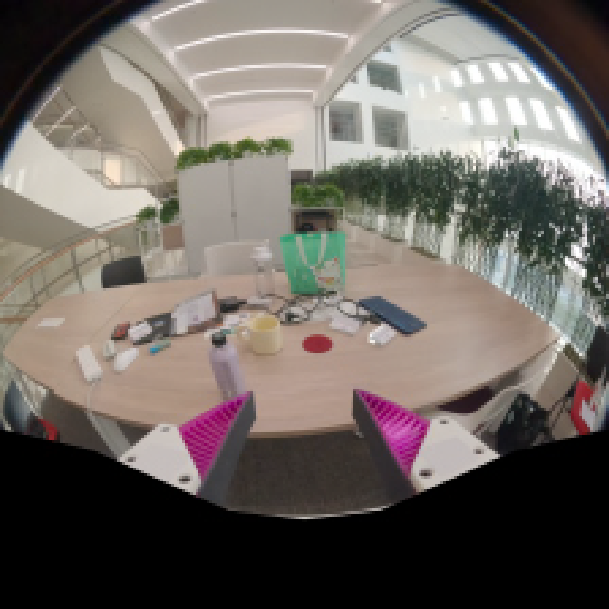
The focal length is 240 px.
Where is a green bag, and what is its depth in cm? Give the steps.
Pixel: (314, 262)
Opposite edges: (286, 262), (343, 262)
Span in pixels = 343 - 286 = 57 px
Actual span ~ 24.6 cm
Depth = focal length * actual span / span in pixels = 240 * 24.6 / 57 = 103.6 cm
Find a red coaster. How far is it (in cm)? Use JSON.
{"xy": [316, 343], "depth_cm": 72.8}
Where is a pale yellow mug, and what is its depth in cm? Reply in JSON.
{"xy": [262, 335], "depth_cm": 64.8}
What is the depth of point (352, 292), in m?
1.072
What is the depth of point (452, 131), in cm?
269.7
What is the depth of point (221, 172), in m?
2.746
